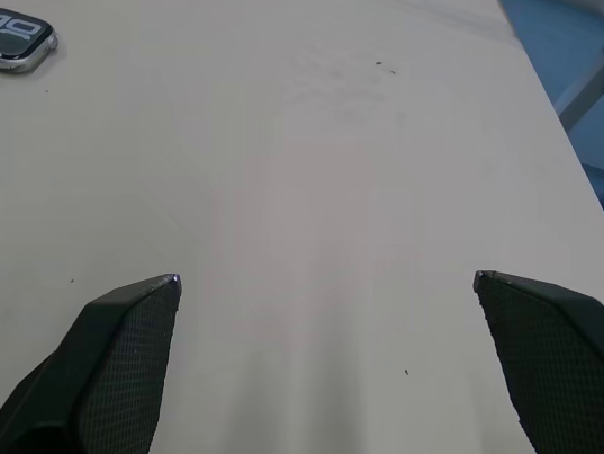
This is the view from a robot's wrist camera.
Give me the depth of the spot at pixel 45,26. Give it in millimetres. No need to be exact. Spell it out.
two hundred eight millimetres
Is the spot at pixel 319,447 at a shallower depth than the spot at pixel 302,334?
yes
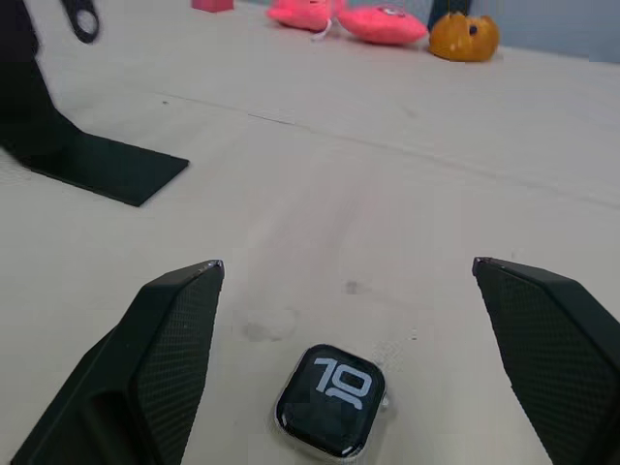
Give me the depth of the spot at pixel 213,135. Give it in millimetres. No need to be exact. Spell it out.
two hundred ninety-four millimetres
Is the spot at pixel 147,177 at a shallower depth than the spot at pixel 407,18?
yes
